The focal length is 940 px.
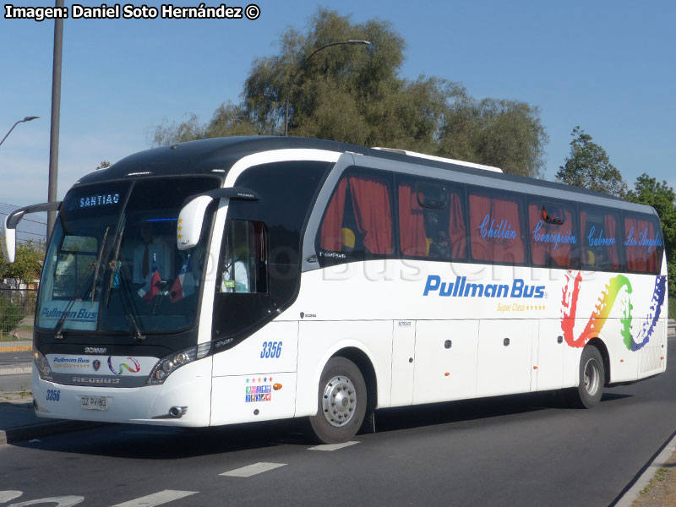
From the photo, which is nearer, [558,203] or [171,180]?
[171,180]

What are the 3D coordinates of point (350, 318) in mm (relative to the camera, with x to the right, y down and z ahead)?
(147, 774, 11305)

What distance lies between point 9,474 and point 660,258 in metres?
13.8

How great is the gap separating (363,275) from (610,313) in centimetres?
695

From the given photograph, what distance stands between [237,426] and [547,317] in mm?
5433

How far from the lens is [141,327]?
380 inches

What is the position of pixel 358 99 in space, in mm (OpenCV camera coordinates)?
(1048, -7805, 47812)

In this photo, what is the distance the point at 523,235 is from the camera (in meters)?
14.7

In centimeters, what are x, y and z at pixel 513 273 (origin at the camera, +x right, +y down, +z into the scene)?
(267, 30, 1438)

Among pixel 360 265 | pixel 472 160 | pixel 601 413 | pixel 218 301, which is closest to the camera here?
pixel 218 301

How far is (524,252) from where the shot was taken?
14648mm

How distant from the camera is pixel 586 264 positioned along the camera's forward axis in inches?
636

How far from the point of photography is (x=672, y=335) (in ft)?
199

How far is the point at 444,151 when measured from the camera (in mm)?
49625

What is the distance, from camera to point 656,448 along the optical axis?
11430 millimetres

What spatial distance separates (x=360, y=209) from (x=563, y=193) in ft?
18.7

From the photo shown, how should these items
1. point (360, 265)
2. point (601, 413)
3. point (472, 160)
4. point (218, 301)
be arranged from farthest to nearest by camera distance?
point (472, 160) → point (601, 413) → point (360, 265) → point (218, 301)

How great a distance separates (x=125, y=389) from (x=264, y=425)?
13.0 feet

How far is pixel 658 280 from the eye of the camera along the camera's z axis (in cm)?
1855

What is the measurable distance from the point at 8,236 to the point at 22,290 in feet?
45.3

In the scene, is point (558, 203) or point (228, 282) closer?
point (228, 282)

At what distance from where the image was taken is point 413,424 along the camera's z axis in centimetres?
1352
